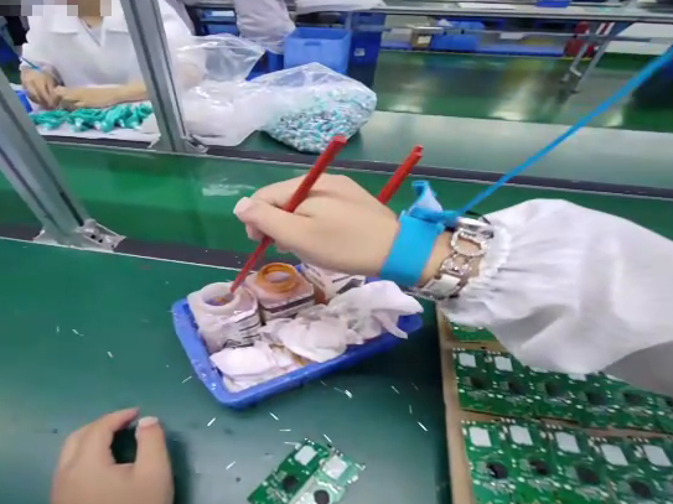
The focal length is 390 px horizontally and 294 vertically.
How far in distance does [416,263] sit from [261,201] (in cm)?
9.7

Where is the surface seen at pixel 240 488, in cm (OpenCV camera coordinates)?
(-7.4, 23.9, 29.5)

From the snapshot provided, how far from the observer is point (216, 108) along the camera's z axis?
74.6cm

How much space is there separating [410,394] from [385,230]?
0.845 feet

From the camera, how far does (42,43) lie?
3.114 ft

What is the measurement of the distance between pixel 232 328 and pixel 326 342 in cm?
8.3

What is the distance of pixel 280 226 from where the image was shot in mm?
207

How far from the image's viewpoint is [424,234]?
20.6 cm

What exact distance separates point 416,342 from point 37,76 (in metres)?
1.107

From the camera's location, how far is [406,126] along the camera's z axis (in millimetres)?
3000

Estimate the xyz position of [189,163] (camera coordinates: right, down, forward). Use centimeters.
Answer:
(-29.4, -23.5, 74.7)

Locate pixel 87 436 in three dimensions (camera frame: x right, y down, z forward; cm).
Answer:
(-17.7, 17.5, 26.1)

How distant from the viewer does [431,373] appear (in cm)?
39.9

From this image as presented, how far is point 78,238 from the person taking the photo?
1.564 ft

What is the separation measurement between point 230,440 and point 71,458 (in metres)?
0.119

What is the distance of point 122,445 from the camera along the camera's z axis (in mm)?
262

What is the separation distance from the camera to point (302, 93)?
2.374 feet
